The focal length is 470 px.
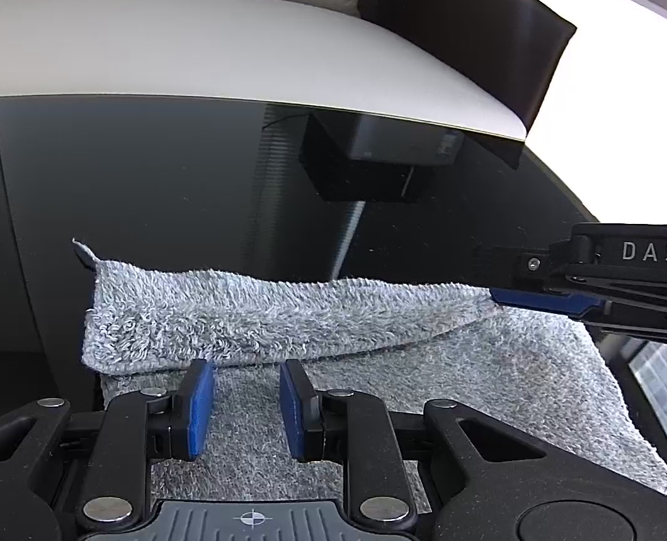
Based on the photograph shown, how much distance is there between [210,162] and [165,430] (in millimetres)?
227

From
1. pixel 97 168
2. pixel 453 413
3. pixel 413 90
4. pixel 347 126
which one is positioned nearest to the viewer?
pixel 453 413

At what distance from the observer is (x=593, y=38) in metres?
1.12

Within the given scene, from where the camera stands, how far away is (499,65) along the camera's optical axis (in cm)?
79.9

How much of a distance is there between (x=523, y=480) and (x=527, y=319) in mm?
202

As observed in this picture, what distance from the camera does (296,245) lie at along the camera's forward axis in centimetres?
25.0

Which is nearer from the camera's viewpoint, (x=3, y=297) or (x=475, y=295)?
(x=3, y=297)

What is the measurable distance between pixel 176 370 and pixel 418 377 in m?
0.10

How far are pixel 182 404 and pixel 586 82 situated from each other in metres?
1.48

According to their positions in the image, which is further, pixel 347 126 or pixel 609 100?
pixel 609 100

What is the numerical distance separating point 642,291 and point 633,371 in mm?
157

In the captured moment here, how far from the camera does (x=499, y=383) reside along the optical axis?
0.21m

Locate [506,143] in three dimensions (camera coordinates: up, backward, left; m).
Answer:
(0.136, -0.480, -0.194)

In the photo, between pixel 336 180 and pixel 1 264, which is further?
pixel 336 180

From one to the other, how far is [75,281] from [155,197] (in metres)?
0.07

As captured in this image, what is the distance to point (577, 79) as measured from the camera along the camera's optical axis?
48.10 inches

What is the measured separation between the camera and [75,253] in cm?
20.0

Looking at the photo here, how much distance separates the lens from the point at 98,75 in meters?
0.44

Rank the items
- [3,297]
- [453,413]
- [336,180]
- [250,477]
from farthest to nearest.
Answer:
[336,180], [3,297], [250,477], [453,413]

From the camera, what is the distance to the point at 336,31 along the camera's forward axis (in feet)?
2.62

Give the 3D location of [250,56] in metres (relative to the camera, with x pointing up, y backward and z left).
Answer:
(0.285, -0.575, 0.103)

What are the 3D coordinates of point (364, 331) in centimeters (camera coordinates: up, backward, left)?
(-2.7, -21.1, -1.4)

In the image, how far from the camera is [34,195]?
0.720ft
